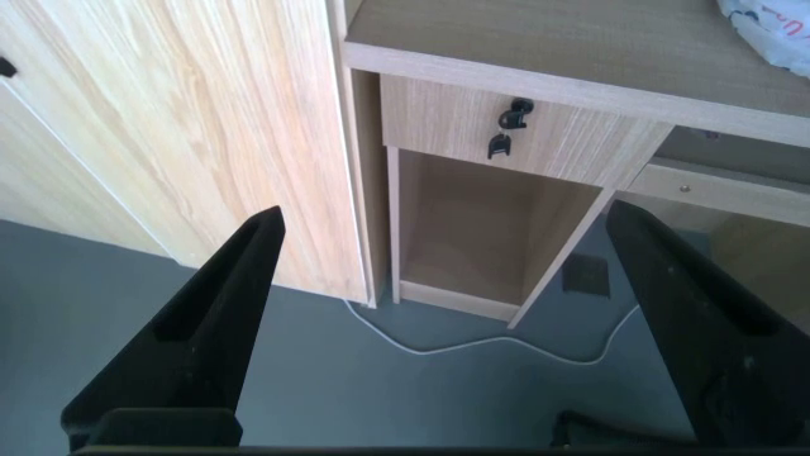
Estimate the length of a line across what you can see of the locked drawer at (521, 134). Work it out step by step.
Real size: about 27.5 cm
Endpoints: (383, 110), (649, 157)
Apparent size = sqrt((649 - 383)^2 + (157 - 110)^2) = 270 px
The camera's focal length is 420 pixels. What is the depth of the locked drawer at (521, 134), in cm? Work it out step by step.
Distance from the camera = focal length * real size / apparent size = 420 * 27.5 / 270 = 42.8 cm
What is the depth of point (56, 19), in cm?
39.9
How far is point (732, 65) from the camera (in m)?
0.360
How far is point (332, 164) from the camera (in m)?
0.508
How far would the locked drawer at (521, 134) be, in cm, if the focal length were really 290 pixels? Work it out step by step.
Distance from the camera = focal length * real size / apparent size = 290 * 27.5 / 270 = 29.5 cm
